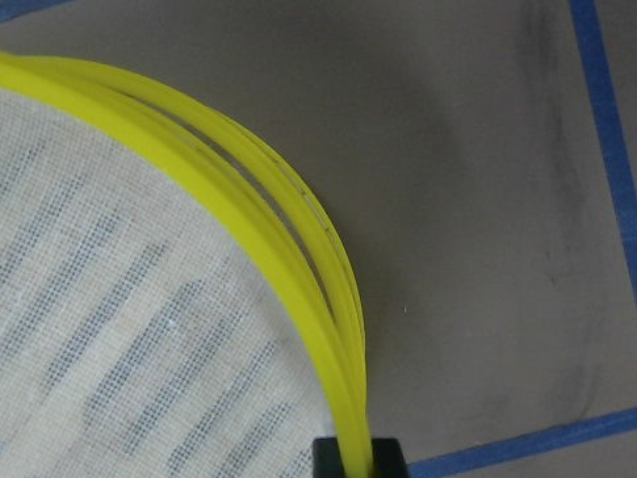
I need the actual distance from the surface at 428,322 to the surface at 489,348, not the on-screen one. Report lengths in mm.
about 28 mm
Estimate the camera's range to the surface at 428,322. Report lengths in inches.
about 10.2 in
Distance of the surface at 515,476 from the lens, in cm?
about 26.5 cm
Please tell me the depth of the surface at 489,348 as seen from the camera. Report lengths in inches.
about 10.2 in
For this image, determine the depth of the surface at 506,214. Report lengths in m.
about 0.254 m
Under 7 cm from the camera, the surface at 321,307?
nope
